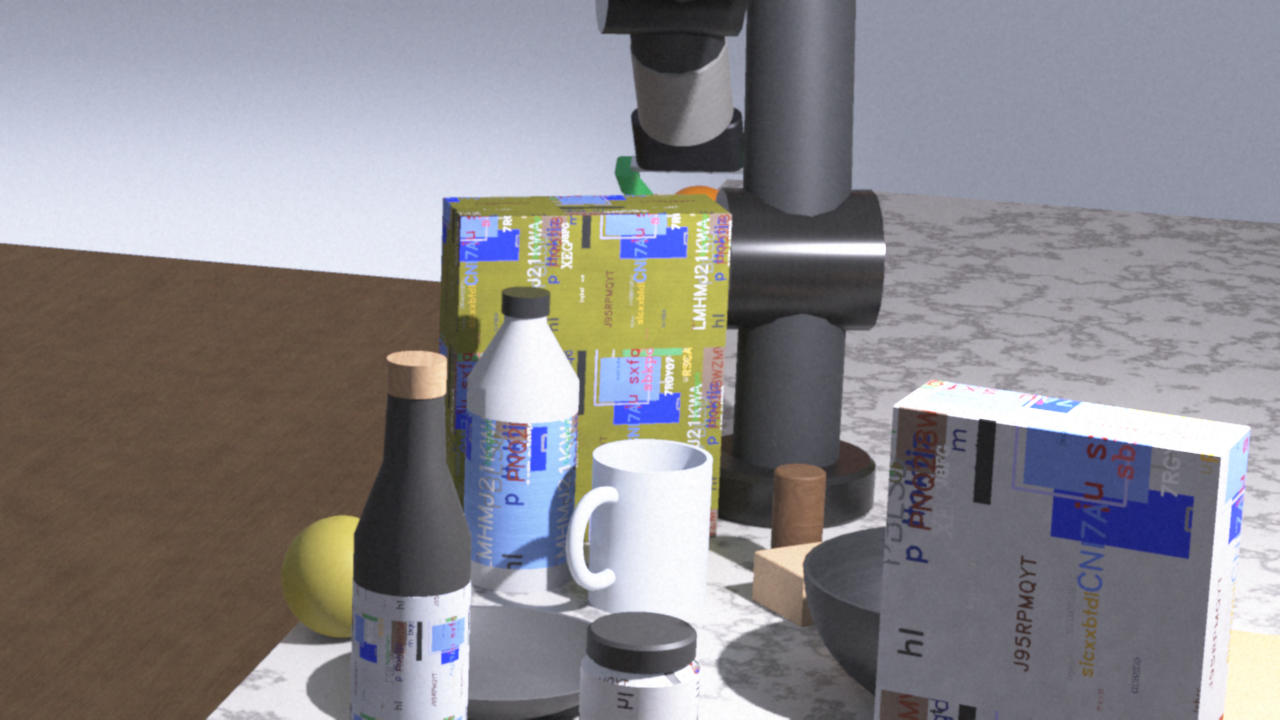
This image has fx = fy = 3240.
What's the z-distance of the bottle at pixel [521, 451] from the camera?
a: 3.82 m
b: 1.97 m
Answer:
b
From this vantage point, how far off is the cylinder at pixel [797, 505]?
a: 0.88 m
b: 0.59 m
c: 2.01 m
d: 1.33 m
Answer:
c
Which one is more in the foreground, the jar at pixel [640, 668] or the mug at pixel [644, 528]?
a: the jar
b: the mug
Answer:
a
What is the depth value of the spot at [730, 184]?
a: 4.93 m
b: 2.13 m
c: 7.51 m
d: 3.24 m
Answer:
d
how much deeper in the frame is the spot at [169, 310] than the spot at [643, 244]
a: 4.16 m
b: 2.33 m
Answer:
a
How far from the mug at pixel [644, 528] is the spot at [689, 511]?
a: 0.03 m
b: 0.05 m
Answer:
a
